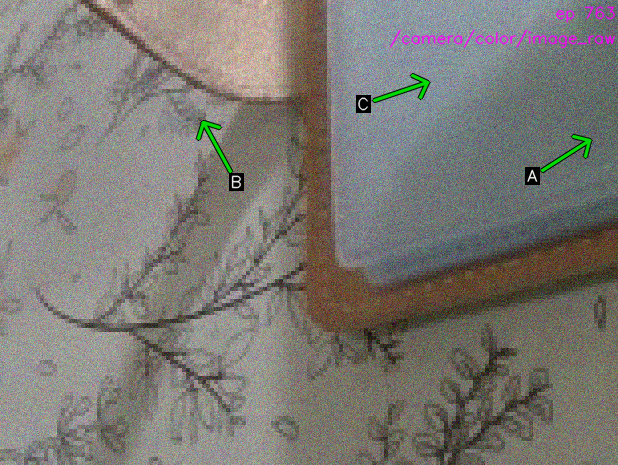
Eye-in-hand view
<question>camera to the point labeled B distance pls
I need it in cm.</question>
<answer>16.7 cm</answer>
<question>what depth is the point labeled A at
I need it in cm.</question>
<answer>9.3 cm</answer>
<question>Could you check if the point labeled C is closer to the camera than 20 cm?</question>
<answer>Yes</answer>
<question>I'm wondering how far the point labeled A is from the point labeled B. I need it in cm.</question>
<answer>9.0 cm</answer>
